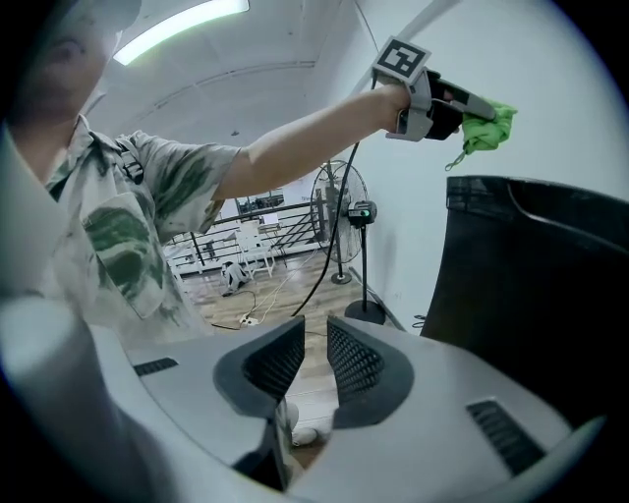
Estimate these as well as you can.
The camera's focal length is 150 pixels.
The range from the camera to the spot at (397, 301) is 1.1 m.
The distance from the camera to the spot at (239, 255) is 2.8 m.
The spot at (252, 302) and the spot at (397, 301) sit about 1.7 m from each other.
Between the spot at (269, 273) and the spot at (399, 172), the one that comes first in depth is the spot at (399, 172).
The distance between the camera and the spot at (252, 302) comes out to 1.8 m.
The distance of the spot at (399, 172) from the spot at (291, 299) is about 1.7 m.
